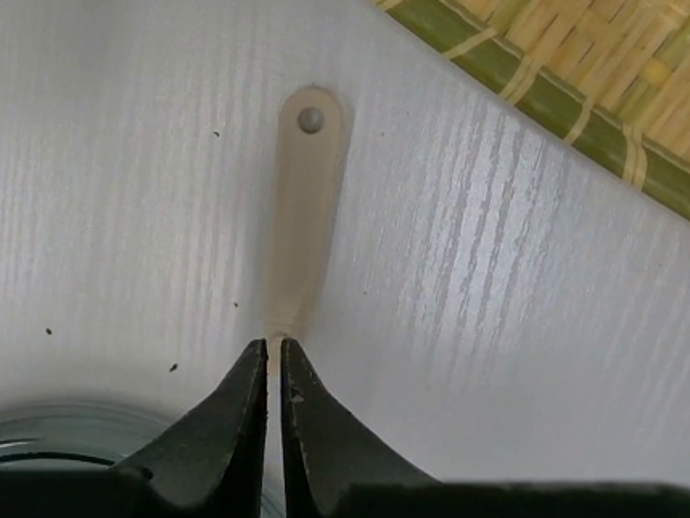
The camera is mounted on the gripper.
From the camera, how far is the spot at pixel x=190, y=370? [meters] Estimated at 0.169 meters.
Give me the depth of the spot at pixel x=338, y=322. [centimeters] That's 16.6 centimeters.
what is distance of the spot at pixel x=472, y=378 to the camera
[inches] Approximately 6.7 inches.
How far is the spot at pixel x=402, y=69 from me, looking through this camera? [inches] Roughly 5.8 inches.
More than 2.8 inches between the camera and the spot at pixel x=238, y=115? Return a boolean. true
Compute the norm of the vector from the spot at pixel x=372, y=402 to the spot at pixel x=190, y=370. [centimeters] Somewhere around 5.0 centimeters.
